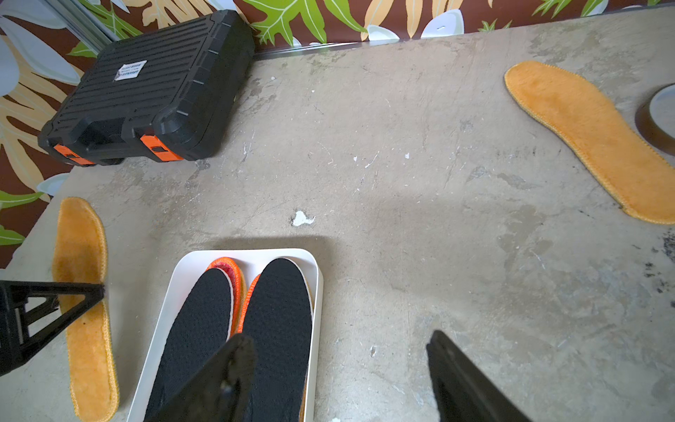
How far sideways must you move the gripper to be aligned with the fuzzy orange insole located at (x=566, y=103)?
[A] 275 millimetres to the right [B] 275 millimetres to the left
A
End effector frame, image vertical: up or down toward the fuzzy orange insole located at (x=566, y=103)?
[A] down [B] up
B
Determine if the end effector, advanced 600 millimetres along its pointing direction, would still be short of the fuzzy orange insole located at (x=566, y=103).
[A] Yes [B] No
B
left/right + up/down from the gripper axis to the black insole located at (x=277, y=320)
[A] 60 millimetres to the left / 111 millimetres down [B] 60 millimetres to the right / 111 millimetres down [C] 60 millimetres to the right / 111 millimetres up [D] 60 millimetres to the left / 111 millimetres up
A
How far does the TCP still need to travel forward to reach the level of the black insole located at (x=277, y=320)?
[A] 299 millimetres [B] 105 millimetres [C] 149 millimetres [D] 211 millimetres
B
